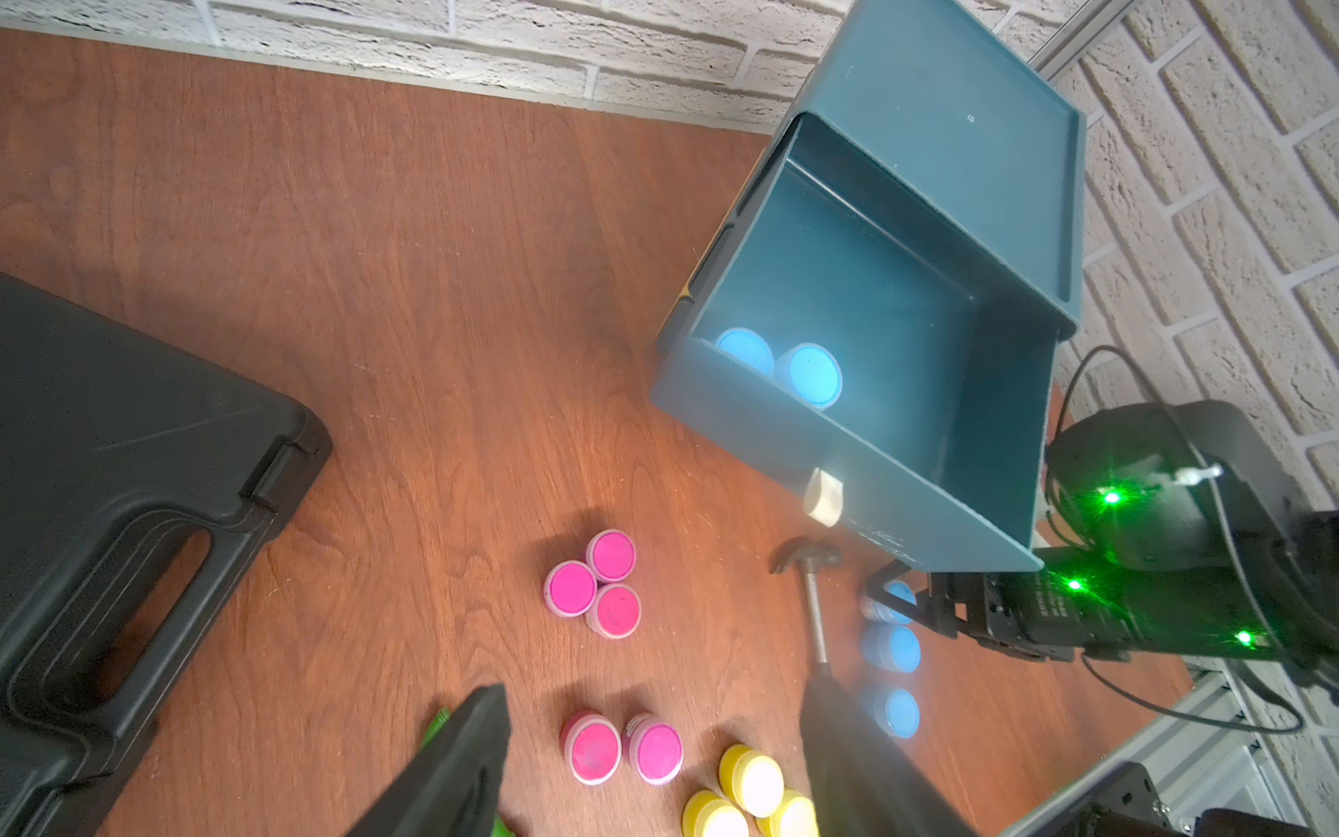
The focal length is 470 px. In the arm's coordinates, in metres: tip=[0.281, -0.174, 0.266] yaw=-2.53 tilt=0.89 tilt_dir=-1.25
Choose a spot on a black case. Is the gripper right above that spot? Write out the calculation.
Black case: at (150, 448)
Going straight down, the gripper lands at: (533, 648)
Error right in the picture ≈ -0.199 m
Error up in the picture ≈ 0.091 m
Picture right, in the arm's axes = (cos(yaw), sin(yaw)) = (cos(-2.53), sin(-2.53)) = (-0.819, -0.574)
Picture up, in the arm's axes = (-sin(yaw), cos(yaw)) = (0.574, -0.819)
Move = error right × picture right + error up × picture up = -0.199 × (-0.819, -0.574) + 0.091 × (0.574, -0.819) = (0.215, 0.040) m
New position = tip + move = (0.281, -0.174) + (0.215, 0.040) = (0.496, -0.134) m
Distance to move = √(0.215² + 0.040²) = 0.219 m
Lined up (within 0.02 m)? 0.219 ≥ 0.02, so no
